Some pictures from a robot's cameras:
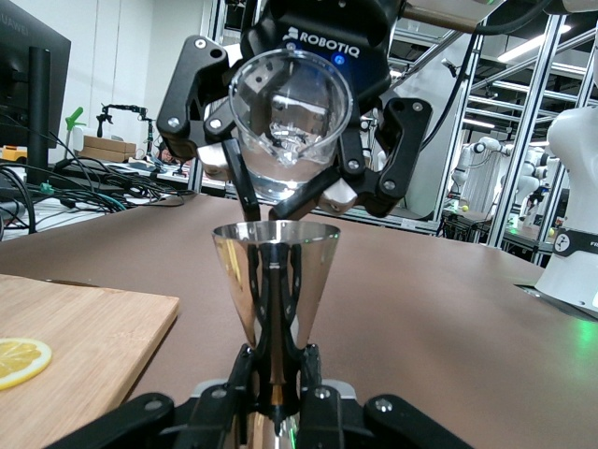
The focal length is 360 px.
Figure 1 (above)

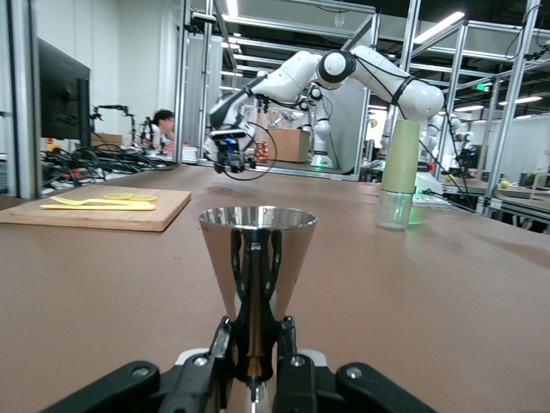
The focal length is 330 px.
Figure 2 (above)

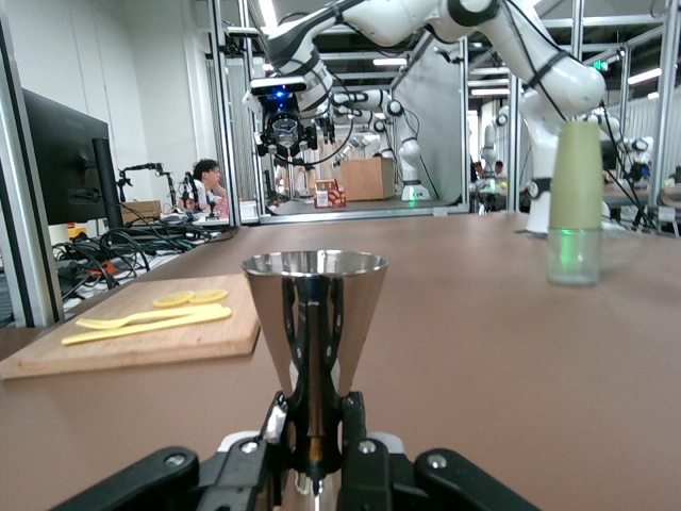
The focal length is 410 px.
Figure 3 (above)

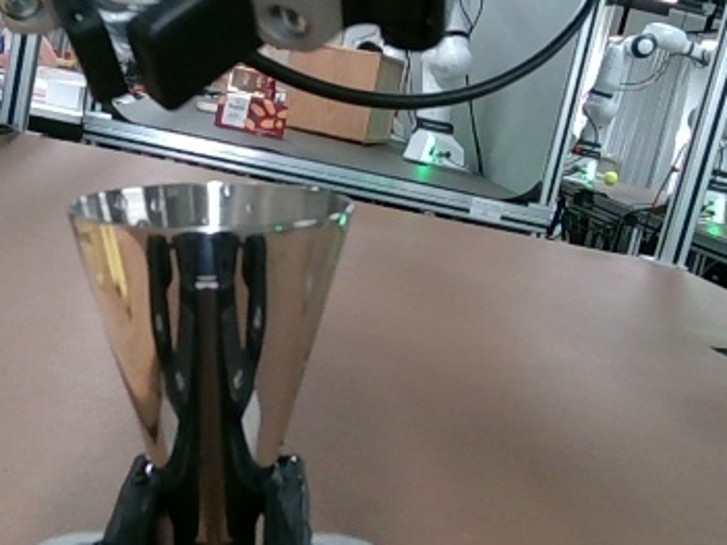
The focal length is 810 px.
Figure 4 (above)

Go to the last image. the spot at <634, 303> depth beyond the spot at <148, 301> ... 95.2 centimeters
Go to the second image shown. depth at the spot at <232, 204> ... 82.5 centimeters
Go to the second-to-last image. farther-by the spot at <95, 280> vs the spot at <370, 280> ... 66.6 centimeters
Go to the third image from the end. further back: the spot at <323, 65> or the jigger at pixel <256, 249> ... the spot at <323, 65>
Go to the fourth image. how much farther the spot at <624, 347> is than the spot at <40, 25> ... 61.6 centimeters
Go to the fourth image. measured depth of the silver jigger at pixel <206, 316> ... 11.1 centimeters
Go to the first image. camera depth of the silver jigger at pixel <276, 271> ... 11.3 centimeters
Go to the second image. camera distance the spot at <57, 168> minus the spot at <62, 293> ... 63.3 centimeters
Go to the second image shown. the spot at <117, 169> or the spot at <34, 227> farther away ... the spot at <117, 169>
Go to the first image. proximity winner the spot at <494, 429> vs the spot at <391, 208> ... the spot at <391, 208>
